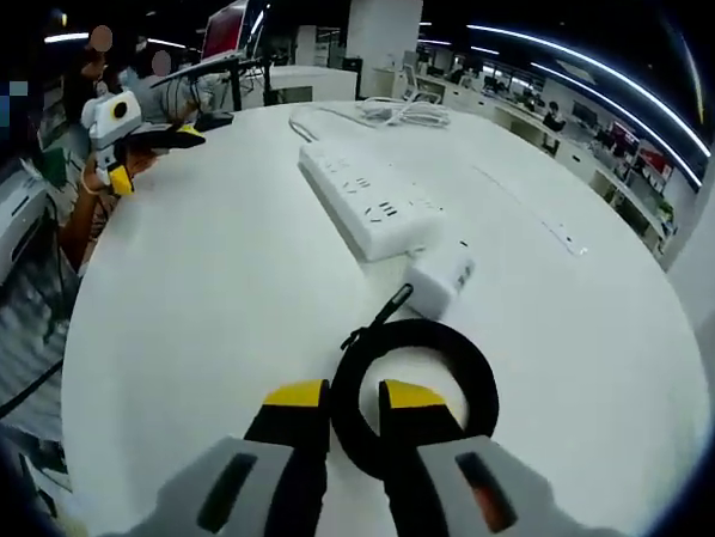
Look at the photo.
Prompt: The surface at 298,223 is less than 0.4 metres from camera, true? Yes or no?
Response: Yes

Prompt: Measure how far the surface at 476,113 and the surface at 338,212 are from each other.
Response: 2.793 metres

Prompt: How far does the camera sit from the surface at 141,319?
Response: 0.137 metres

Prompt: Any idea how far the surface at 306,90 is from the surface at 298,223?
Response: 2.056 metres

